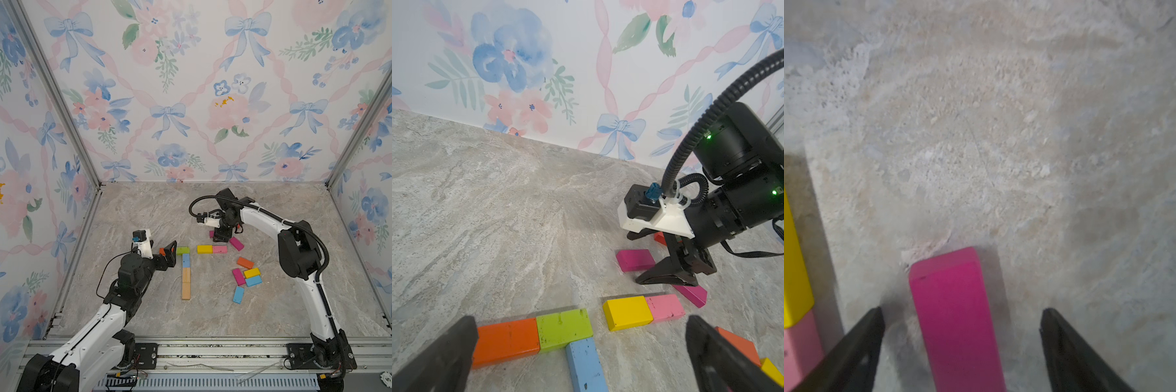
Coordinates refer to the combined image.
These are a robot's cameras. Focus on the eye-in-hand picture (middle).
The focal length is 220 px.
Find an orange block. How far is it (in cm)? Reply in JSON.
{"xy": [505, 340], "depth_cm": 20.2}
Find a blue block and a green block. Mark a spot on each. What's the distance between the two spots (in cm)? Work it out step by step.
Blue block: pixel (585, 365), depth ~ 21.2 cm
Green block: pixel (564, 327), depth ~ 22.9 cm
Gap across the image ~ 3.3 cm
Depth gap = 22.9 - 21.2 = 1.7 cm
Distance = sqrt(gap across the image**2 + depth gap**2) = sqrt(3.3**2 + 1.7**2) = 3.7 cm
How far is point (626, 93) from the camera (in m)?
0.523
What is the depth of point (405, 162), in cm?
32.1
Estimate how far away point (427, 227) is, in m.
0.265
